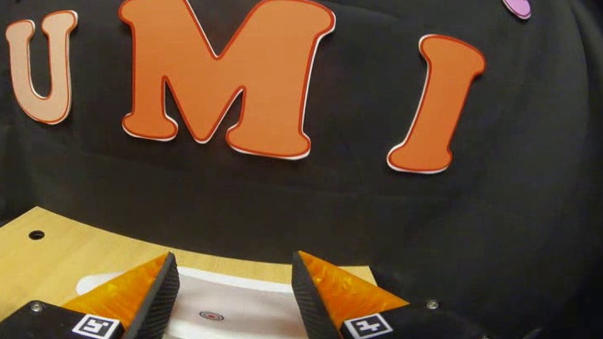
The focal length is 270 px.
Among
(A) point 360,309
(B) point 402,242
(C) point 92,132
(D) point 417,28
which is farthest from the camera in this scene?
(B) point 402,242

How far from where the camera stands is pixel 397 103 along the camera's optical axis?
0.439 metres

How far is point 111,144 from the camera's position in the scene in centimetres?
48.5

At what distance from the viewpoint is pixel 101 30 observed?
1.129ft

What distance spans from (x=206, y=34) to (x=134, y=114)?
23.9cm

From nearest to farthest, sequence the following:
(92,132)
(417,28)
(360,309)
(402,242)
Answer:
(360,309), (417,28), (92,132), (402,242)

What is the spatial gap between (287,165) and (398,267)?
480mm

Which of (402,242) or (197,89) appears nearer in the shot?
(197,89)

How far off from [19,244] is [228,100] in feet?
2.646

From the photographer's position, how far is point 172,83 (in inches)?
16.26

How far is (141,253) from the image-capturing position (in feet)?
2.075

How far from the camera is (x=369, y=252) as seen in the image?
0.642 meters

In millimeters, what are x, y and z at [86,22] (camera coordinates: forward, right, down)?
(329, -422, -342)

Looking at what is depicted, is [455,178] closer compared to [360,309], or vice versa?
[360,309]

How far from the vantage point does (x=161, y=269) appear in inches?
4.67

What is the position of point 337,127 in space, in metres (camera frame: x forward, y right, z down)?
(0.465, 0.065, -0.082)

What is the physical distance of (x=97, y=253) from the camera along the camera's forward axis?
56.5 cm

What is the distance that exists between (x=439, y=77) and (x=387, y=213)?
1.099ft

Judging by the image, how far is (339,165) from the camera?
0.508m

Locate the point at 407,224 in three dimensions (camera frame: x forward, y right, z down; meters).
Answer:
(0.593, 0.260, 0.151)

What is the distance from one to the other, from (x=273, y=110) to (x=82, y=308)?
1.388 feet

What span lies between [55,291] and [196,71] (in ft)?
2.254

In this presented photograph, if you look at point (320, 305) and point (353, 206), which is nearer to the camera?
point (320, 305)
